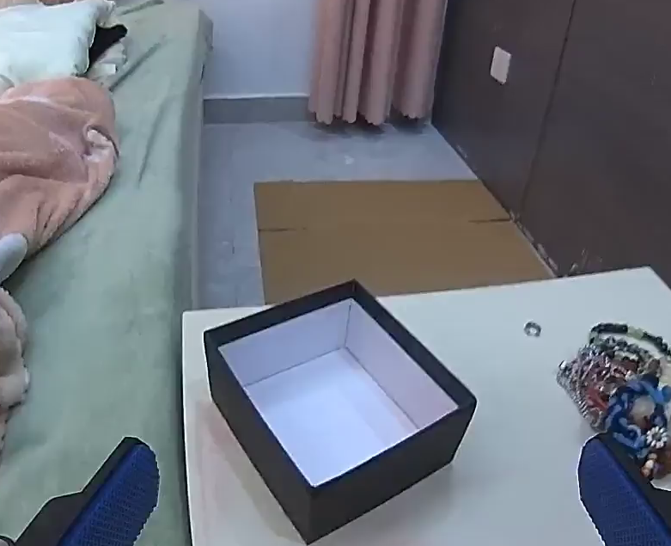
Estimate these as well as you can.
The spot at [350, 296] sits 13.4 inches from the camera.
The spot at [189, 505] sits 10.4 inches from the camera.
The spot at [326, 43] sits 61.1 inches from the camera.
The spot at [432, 72] sits 67.8 inches from the camera.
The spot at [362, 118] sits 73.1 inches from the camera.
